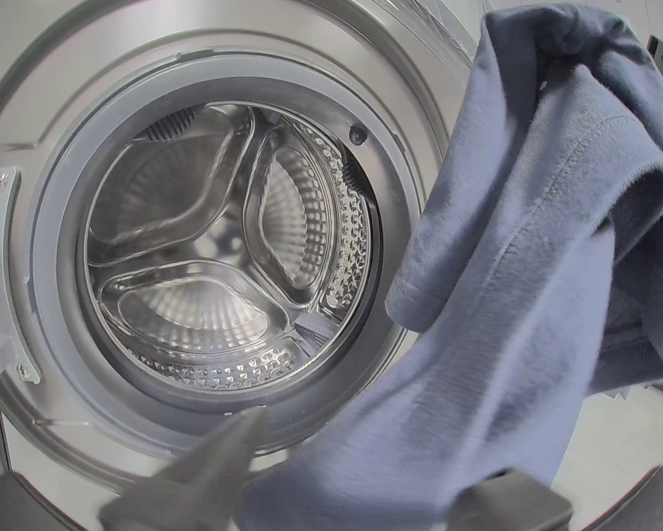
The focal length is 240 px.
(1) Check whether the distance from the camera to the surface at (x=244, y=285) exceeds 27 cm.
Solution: Yes
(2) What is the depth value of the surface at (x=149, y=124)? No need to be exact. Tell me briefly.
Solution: About 12 cm.
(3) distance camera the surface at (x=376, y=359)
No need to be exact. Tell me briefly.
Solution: Looks like 25 cm.
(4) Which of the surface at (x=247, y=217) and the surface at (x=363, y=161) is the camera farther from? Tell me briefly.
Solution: The surface at (x=247, y=217).
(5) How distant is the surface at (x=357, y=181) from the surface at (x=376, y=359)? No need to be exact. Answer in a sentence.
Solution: They're about 20 cm apart.
